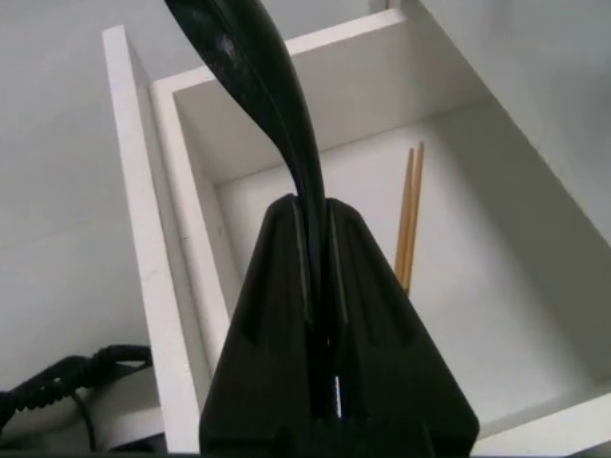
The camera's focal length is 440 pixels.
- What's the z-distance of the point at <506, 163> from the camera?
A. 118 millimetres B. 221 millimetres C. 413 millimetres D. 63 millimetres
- C.
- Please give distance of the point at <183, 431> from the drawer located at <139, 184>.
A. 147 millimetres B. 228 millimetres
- A.
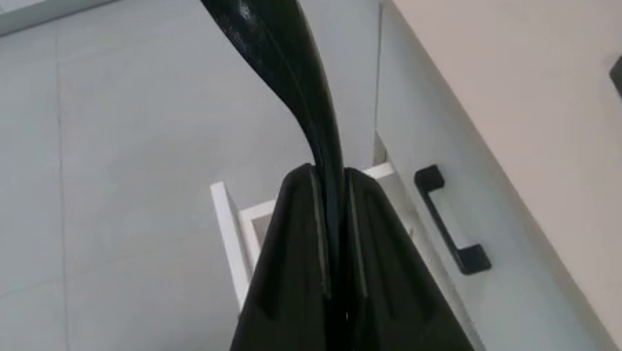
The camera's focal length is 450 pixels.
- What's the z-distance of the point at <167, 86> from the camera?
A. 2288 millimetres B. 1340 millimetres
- B.
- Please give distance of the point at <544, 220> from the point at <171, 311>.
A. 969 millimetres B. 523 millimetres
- A.
